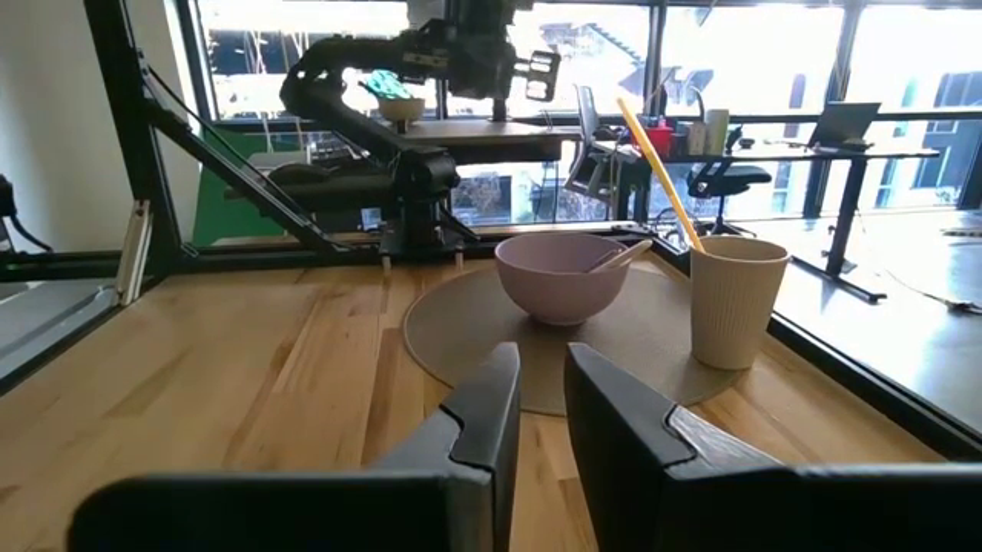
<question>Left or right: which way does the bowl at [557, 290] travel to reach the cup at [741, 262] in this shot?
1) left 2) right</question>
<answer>2)</answer>
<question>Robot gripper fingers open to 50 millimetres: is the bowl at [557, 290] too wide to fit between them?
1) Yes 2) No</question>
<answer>1)</answer>
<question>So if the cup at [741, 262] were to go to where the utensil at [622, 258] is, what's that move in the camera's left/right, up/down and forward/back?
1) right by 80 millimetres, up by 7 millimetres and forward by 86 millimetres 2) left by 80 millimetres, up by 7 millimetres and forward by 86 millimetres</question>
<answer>2)</answer>
